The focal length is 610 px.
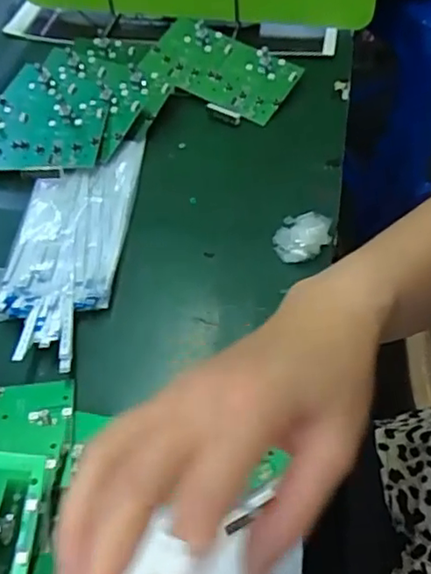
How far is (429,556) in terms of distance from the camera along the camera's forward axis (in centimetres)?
38.4

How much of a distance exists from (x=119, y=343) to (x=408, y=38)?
94.7cm

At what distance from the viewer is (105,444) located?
222 millimetres

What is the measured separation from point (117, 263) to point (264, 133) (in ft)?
0.64

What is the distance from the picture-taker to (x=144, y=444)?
215 mm

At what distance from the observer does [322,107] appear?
1.880 ft

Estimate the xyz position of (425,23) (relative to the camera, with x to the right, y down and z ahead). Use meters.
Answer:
(0.378, -0.476, 1.071)

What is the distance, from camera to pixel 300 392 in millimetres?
218

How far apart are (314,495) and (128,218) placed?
34.1 cm

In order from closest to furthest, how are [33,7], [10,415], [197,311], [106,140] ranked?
[10,415] → [197,311] → [106,140] → [33,7]

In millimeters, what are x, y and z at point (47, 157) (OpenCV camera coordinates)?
(-152, -118, 554)

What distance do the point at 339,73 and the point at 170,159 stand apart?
7.74 inches

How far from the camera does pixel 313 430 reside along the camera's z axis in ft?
0.73

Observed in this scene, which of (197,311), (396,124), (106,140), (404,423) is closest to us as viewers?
(197,311)

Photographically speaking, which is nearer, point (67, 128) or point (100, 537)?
point (100, 537)

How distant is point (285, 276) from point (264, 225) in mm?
53

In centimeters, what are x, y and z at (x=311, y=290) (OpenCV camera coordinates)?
(4.4, 0.1, 27.6)

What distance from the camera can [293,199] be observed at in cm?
50.2

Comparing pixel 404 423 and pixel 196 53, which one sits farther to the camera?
pixel 196 53

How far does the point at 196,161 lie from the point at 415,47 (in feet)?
2.56

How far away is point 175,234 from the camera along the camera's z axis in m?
0.50

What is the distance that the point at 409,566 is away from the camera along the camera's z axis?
390 millimetres

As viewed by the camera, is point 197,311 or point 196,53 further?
point 196,53
